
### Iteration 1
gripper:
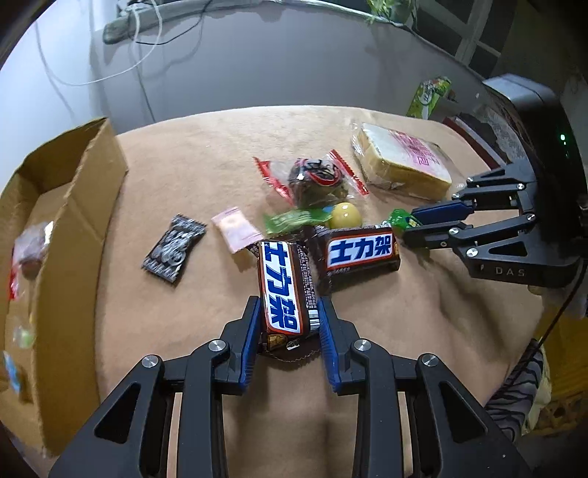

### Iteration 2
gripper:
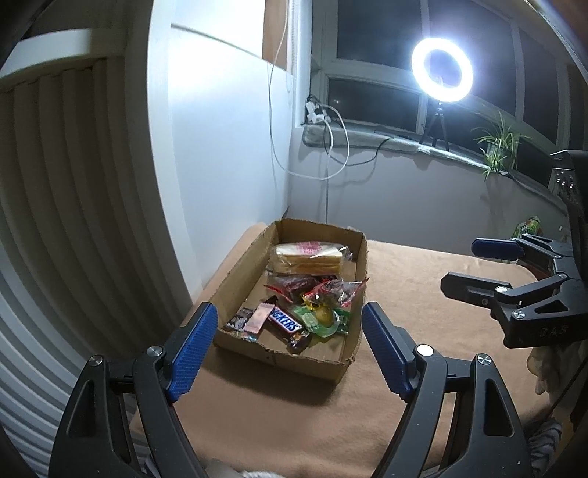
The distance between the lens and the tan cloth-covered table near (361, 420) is 0.180 m.
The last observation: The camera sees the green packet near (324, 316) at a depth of 0.282 m.
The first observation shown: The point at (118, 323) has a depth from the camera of 0.110 m.
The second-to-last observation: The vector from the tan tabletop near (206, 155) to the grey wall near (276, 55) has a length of 0.529 m.
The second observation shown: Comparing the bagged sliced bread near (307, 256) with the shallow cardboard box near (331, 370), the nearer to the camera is the shallow cardboard box.
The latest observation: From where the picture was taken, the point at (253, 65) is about 0.363 m away.
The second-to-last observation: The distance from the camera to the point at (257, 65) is 0.490 m.
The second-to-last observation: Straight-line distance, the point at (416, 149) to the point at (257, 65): 0.549 m.
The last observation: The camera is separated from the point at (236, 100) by 0.345 m.
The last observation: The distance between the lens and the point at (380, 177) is 0.767 m.
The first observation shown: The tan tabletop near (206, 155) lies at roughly 0.198 m from the camera.
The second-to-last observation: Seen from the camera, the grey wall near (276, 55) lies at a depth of 0.475 m.
